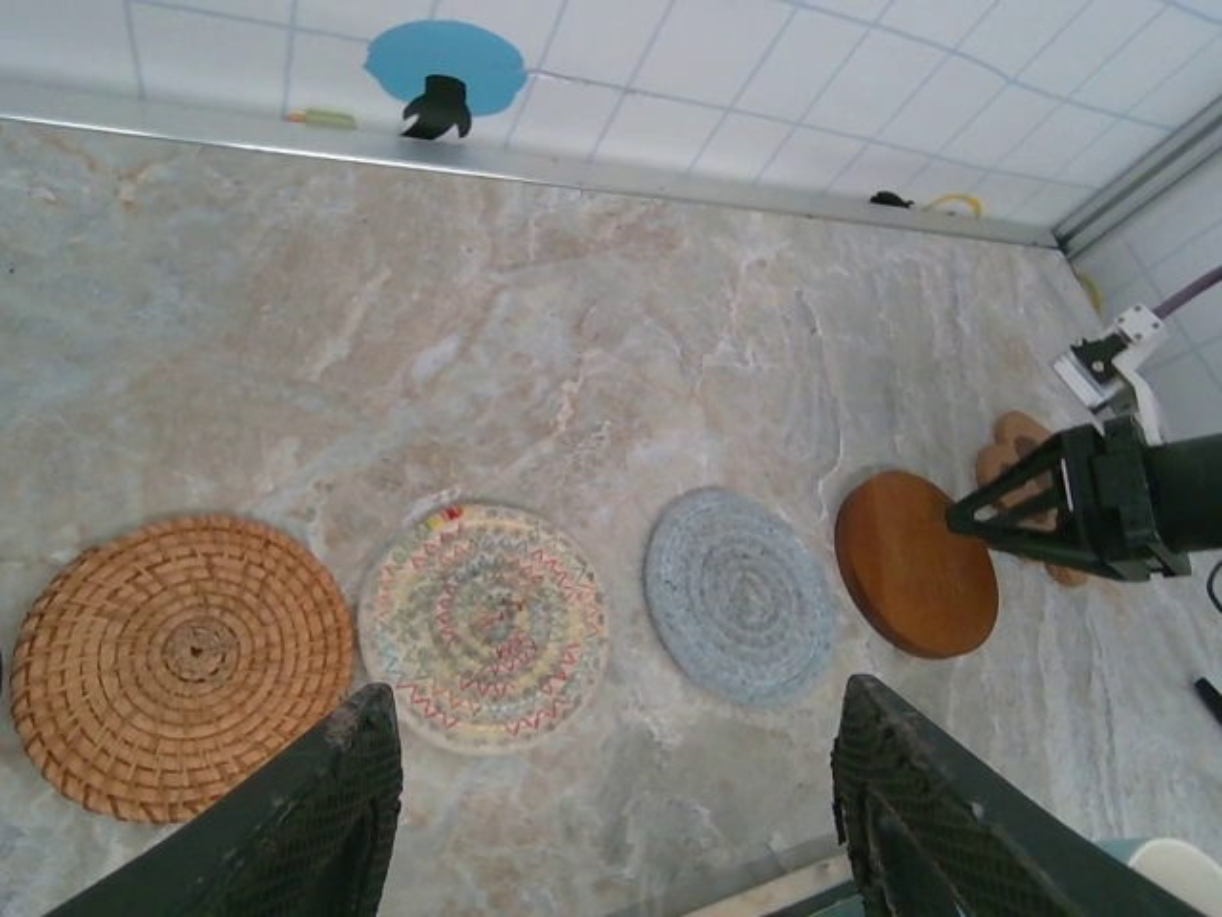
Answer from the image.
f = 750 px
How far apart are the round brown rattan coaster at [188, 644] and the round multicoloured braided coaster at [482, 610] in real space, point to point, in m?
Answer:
About 0.109 meters, straight-line.
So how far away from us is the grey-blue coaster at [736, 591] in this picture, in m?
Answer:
That's 0.369 meters.
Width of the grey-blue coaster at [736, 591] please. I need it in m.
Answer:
Looks like 0.106 meters.
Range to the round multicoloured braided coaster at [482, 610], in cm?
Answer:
31.4 centimeters or so.
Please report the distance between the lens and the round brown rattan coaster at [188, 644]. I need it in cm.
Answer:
26.6 centimeters.
